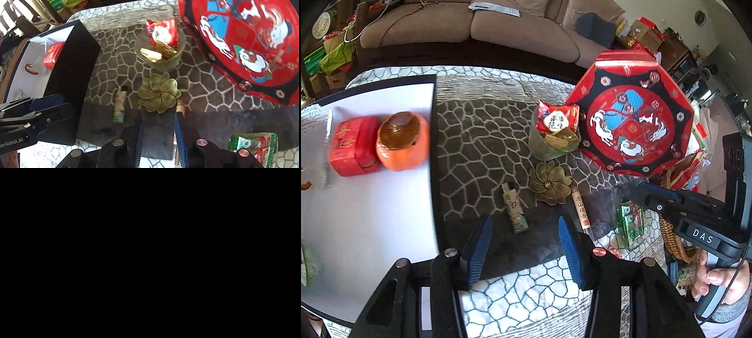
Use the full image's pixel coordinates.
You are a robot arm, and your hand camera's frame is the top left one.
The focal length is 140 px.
1. Check whether the width of the brass flower dish at <158, 91> is under 4.6 cm.
No
2. Of the big red octagonal box at <254, 26> and the brass flower dish at <158, 91>, which is a longer way from the camera?
The brass flower dish
3. What's the depth to the lighter at <119, 105> in cm?
Approx. 28.9 cm
